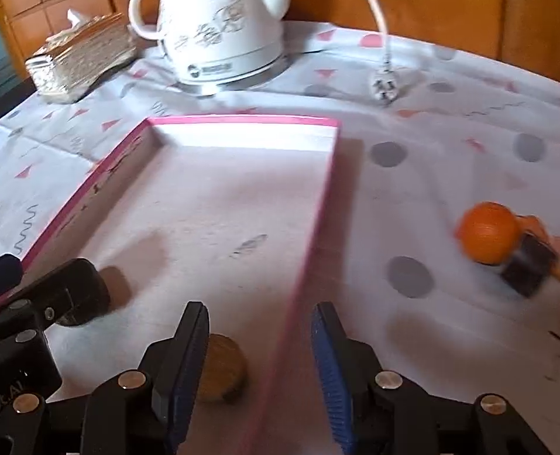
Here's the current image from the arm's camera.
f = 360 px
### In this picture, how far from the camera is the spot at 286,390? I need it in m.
0.165 m.

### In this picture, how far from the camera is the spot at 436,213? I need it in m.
0.232 m.

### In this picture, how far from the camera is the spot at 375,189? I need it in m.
0.253 m.

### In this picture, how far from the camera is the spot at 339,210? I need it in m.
0.241 m.

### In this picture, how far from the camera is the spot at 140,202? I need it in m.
0.274 m.

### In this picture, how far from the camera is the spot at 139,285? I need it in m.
0.216 m.

